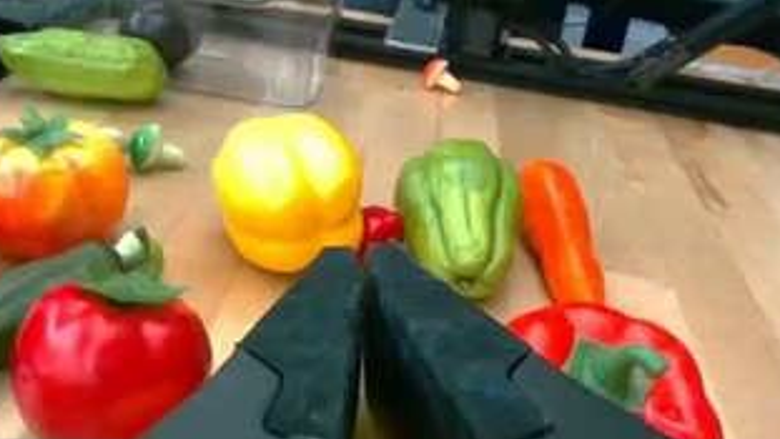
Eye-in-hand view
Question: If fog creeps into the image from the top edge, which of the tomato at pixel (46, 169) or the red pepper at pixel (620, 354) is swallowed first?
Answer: The tomato

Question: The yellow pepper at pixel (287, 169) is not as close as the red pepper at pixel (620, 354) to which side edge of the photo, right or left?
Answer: Right

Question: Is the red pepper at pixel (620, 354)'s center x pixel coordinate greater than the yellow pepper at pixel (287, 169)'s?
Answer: Yes

